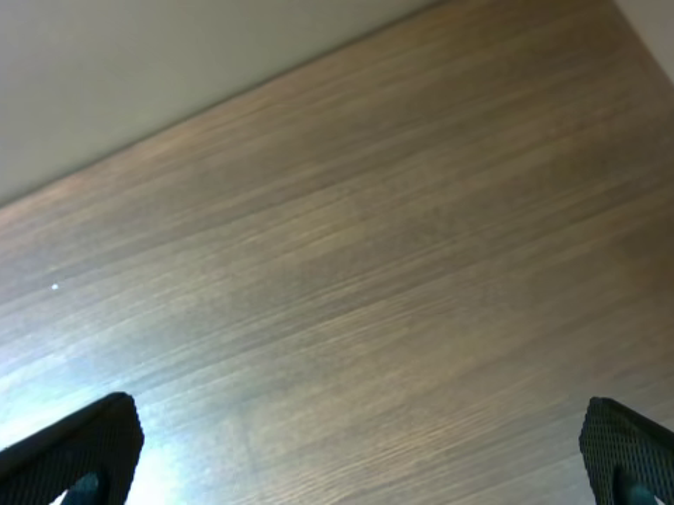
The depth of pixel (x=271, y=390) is 15.6 inches.
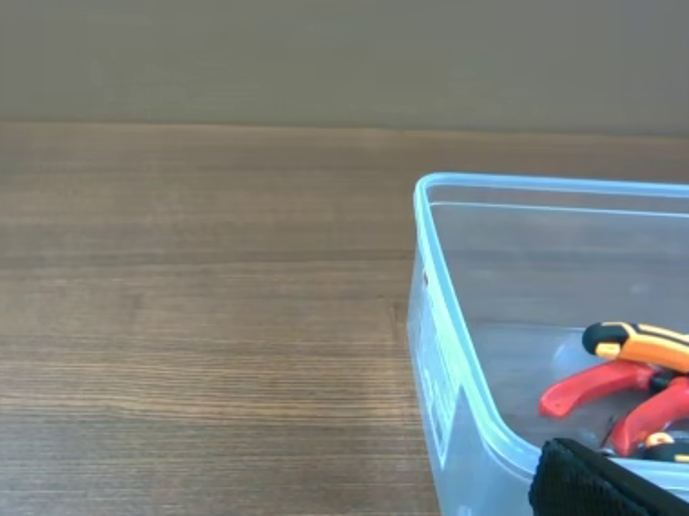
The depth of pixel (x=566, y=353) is 14.5 inches.
